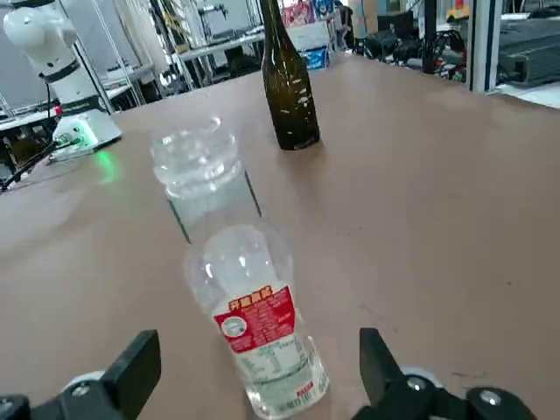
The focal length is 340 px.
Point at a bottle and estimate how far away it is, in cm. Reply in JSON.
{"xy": [284, 70], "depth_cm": 59.2}
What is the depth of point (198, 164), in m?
0.15
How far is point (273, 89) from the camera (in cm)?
61.0
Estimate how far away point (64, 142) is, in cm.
102.3
